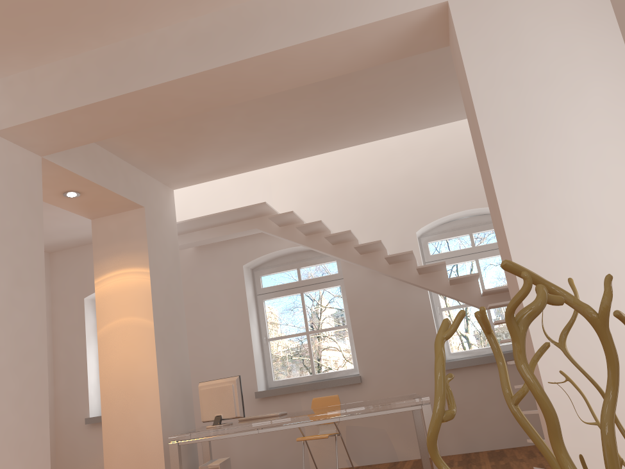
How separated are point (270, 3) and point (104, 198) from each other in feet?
9.13

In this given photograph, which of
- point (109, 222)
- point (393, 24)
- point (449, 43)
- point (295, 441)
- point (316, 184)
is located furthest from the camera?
point (316, 184)

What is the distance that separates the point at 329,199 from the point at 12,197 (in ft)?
13.6

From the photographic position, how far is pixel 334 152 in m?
7.53

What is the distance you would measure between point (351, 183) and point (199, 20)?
13.0 ft

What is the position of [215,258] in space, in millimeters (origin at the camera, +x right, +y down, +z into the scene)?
(-1302, 327, 7633)

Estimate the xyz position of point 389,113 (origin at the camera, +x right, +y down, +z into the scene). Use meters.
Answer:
(0.75, -1.17, 5.53)

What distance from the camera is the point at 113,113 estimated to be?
12.9ft

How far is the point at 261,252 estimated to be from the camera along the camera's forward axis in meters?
7.49

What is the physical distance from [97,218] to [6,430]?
283 cm

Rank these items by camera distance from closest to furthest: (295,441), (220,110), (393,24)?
(393,24) < (220,110) < (295,441)

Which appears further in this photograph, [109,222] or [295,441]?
[295,441]

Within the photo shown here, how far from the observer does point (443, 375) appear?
24.6 inches

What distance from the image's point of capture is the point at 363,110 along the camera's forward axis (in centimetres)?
537

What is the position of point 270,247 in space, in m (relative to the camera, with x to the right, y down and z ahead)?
(-0.55, 0.17, 7.47)

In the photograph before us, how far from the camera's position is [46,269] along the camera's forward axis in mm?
8167

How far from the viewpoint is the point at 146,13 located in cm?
359

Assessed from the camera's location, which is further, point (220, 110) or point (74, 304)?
point (74, 304)

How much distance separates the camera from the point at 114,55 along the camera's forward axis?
3805mm

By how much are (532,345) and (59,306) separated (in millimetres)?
7063

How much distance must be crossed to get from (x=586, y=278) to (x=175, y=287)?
173 inches

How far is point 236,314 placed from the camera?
24.3 ft

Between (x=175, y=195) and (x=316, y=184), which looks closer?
(x=316, y=184)
